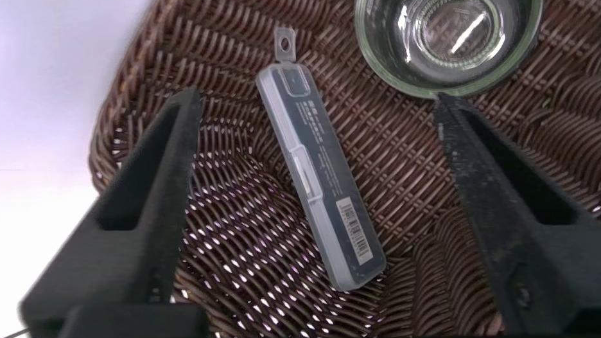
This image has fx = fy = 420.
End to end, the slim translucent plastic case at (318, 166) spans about 13.0 cm.
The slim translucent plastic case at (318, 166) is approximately 3.1 cm in width.
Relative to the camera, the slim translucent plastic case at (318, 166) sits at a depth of 22.4 cm.
